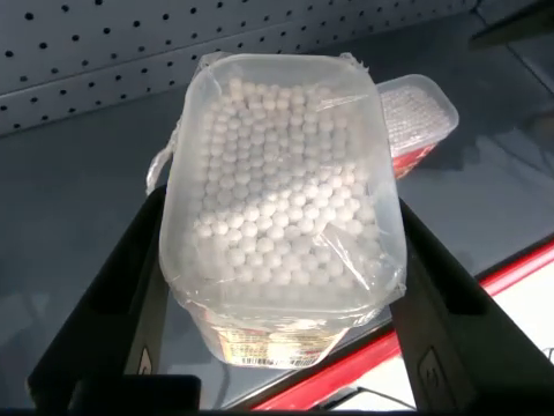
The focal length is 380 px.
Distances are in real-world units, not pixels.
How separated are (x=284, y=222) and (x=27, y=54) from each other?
0.289 meters

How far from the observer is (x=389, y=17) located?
459 mm

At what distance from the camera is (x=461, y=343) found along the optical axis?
0.080 metres

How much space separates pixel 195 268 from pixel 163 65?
0.313m

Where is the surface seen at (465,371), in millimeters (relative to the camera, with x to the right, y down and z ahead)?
(36, 32, 76)

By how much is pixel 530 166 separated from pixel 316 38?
271mm

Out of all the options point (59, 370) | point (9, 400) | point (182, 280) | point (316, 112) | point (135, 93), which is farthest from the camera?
point (135, 93)

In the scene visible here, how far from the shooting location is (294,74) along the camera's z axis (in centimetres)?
13.2

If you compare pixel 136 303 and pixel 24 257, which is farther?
pixel 24 257

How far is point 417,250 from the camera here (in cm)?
10.7

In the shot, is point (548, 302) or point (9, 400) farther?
point (548, 302)

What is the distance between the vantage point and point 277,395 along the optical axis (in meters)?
0.284

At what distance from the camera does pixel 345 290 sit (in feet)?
0.311

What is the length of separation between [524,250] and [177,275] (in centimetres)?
40.0

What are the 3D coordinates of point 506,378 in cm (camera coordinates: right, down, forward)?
(4.3, 3.2, 7.4)

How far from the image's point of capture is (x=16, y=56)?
273mm

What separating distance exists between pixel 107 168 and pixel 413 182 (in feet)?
0.973

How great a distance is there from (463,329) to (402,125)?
260 millimetres

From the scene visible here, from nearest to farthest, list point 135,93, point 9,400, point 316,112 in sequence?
point 316,112
point 9,400
point 135,93

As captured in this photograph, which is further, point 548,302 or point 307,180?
point 548,302

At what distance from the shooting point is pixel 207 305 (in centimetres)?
9.2

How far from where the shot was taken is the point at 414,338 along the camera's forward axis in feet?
0.329

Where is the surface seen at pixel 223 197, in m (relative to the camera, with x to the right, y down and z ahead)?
(-0.015, -0.003, 0.105)
